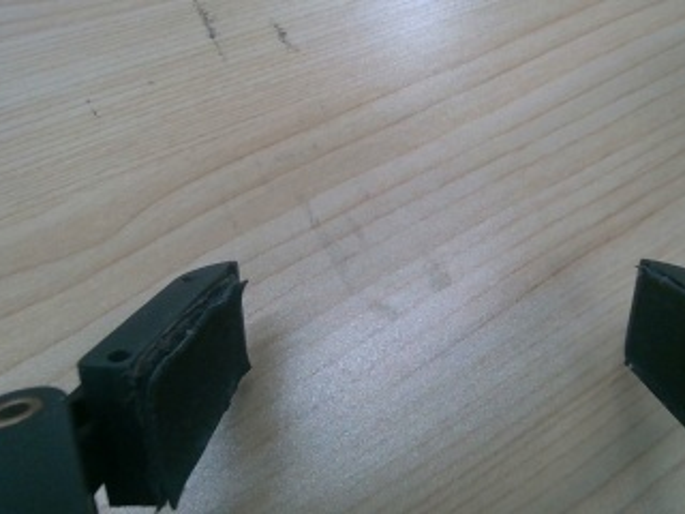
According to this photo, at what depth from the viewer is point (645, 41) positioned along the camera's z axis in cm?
15.1

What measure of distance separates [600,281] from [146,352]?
0.345 feet

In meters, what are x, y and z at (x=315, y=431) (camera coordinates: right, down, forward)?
(-0.006, 0.039, 0.103)

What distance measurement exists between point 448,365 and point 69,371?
0.088 m

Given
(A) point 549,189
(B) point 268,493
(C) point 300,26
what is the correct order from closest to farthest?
(B) point 268,493
(A) point 549,189
(C) point 300,26

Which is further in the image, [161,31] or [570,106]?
[161,31]

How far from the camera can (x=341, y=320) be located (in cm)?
11.4

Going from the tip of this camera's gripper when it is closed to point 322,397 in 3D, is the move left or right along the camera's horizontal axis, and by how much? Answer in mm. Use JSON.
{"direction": "left", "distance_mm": 25}

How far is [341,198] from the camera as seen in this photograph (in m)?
0.129

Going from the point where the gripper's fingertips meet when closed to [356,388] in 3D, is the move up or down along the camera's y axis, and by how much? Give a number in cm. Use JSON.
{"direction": "down", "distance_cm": 2.3}

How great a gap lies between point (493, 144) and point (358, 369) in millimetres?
77

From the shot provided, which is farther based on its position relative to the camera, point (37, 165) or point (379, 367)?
point (37, 165)

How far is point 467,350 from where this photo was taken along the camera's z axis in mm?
109

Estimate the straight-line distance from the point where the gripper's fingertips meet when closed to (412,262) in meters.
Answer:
0.010

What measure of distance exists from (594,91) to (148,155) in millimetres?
139

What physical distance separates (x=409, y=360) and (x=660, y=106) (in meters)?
0.116

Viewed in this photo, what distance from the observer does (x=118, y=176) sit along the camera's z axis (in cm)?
13.7

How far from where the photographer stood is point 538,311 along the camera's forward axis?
112 millimetres

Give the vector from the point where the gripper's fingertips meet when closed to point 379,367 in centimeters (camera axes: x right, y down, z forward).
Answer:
(-1.1, 1.8, -0.4)

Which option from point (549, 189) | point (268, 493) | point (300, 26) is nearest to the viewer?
point (268, 493)

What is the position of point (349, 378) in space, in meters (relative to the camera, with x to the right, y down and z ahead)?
(0.002, 0.028, 0.108)

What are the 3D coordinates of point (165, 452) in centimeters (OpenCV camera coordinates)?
(-2.4, 2.7, 6.6)

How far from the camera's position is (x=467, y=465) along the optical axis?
9.8 cm

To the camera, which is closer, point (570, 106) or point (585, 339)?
point (585, 339)

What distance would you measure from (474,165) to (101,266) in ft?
0.341

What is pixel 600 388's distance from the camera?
0.336 ft

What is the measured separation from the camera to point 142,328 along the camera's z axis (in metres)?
0.069
